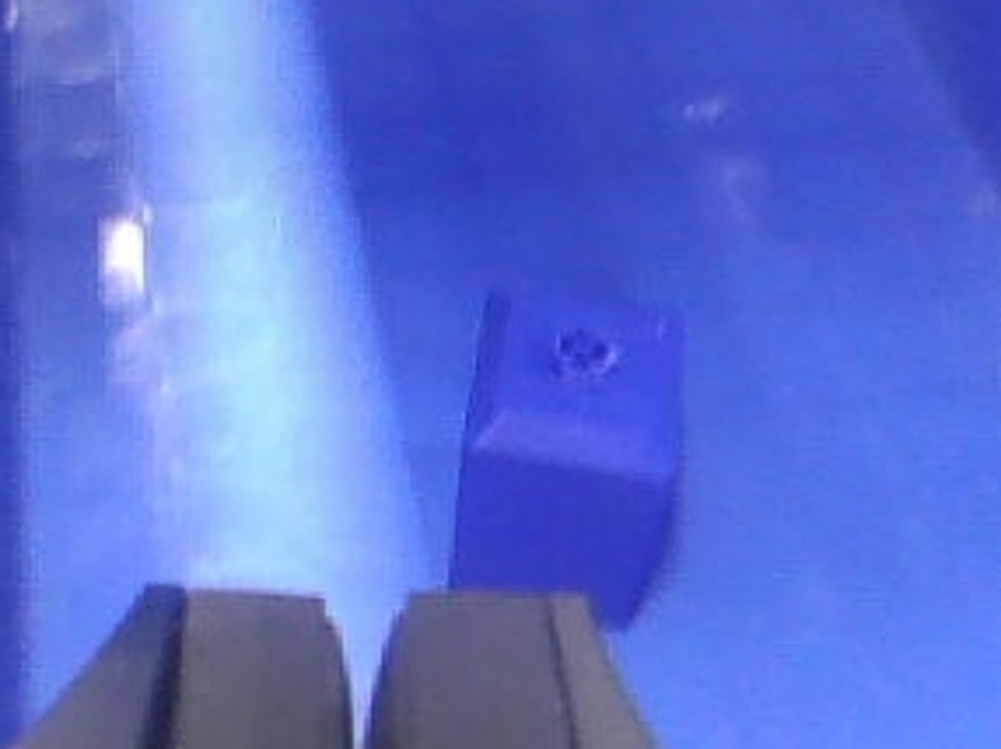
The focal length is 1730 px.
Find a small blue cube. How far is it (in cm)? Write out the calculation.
Location: (568, 498)
Edges: (462, 447), (681, 471)
Size in pixels = sqrt((681 - 462)^2 + (471 - 447)^2) = 220 px
True size ≈ 4.5 cm
Depth = focal length * true size / size in pixels = 1730 * 4.5 / 220 = 35.4 cm
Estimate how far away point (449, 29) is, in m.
0.549
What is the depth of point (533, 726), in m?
0.102
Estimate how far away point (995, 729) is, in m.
0.393
